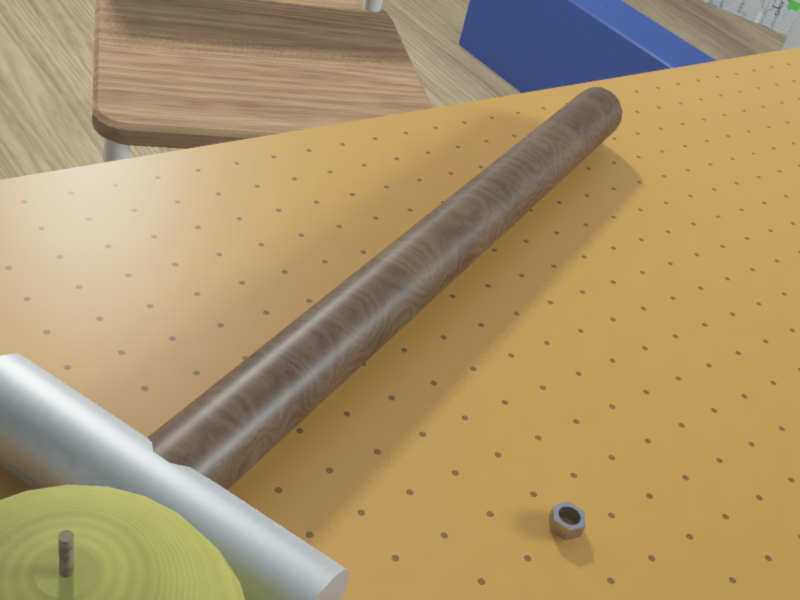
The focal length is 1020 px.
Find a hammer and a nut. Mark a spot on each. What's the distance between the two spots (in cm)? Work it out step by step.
Hammer: pixel (286, 373), depth: about 29.3 cm
Nut: pixel (569, 514), depth: about 30.4 cm
Offset across the image: about 9.4 cm
Depth offset = 30.4 - 29.3 = 1.1 cm
Straight-line distance = sqrt(offset across the image^2 + depth offset^2) = sqrt(9.4^2 + 1.1^2) = 9.5 cm
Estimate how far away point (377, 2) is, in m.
1.56
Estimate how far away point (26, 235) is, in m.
0.36
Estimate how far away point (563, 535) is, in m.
0.30
